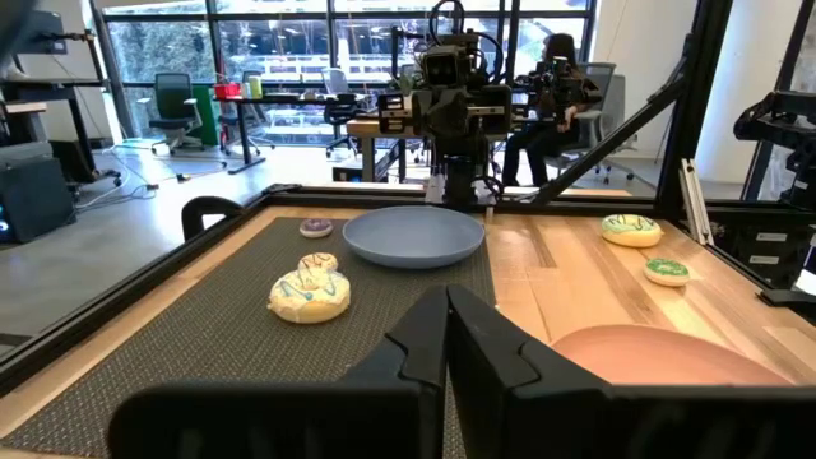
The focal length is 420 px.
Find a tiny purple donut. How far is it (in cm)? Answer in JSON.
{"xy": [315, 227], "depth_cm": 66.6}
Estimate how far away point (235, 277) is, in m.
0.517
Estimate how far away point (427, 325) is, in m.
0.080
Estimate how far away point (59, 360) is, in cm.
36.6
